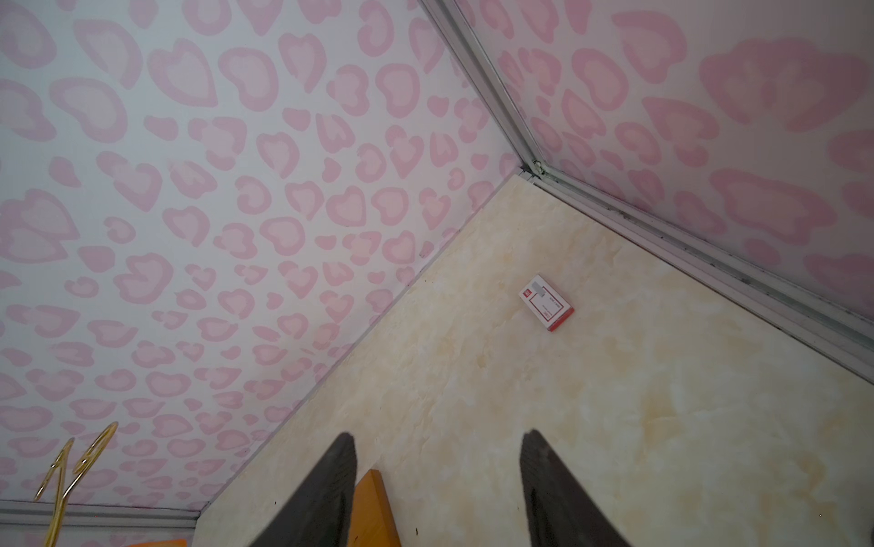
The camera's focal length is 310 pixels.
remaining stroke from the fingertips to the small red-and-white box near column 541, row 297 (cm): 29.3
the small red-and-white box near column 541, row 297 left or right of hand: right
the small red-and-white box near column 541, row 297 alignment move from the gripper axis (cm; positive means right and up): 14.2, -12.0
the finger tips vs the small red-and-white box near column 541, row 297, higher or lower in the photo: lower
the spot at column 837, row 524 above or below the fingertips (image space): below
